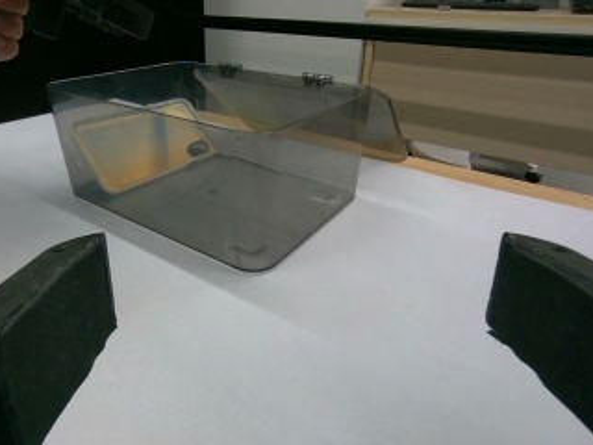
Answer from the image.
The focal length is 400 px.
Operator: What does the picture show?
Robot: A transparent grey plastic container with its hinged lid open sits on a white table, with a yellowish phone-case-like object leaning inside it and two dark gripper fingers in the foreground.
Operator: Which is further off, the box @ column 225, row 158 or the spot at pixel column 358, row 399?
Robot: The box @ column 225, row 158.
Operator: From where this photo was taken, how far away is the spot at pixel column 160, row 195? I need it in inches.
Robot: 11.1 inches.
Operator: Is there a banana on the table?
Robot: No, there is no banana on the table.
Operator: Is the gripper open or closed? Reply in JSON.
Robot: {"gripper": "open"}
